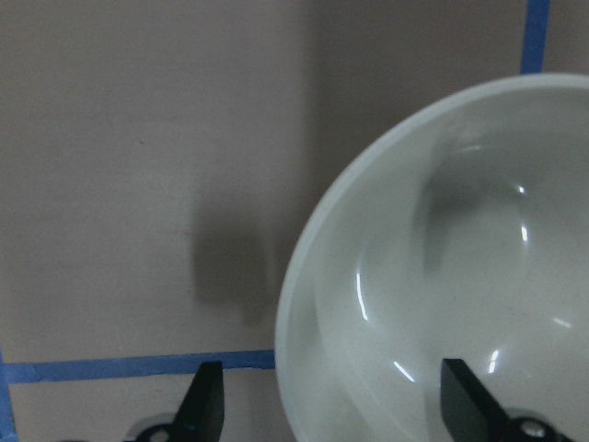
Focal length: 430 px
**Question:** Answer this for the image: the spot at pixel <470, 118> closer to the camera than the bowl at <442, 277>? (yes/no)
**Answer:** Yes.

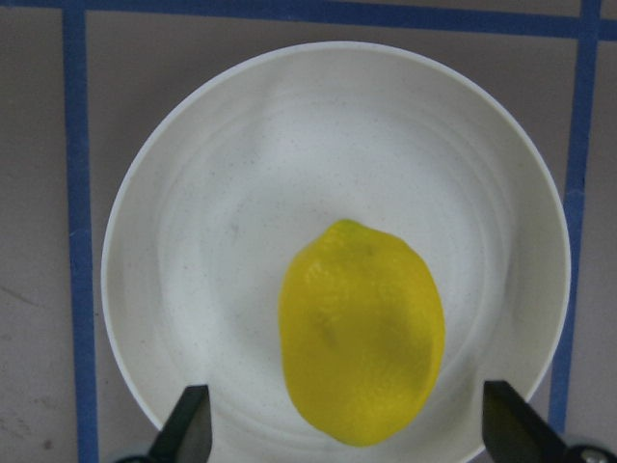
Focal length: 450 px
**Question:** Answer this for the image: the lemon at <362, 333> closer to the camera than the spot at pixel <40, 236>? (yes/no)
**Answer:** Yes.

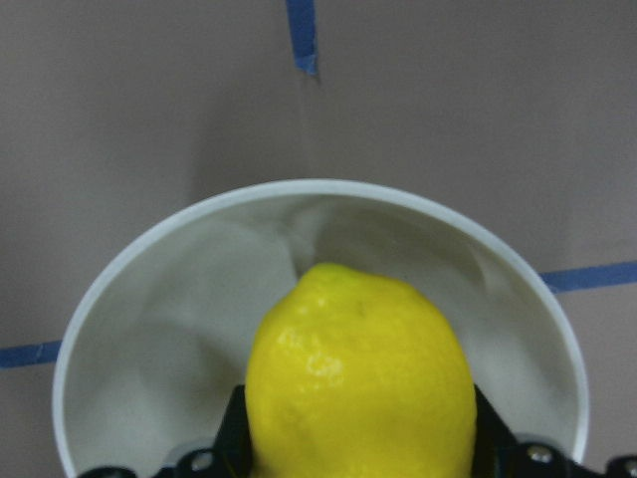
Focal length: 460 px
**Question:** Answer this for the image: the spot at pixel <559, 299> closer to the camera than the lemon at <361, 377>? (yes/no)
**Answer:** No.

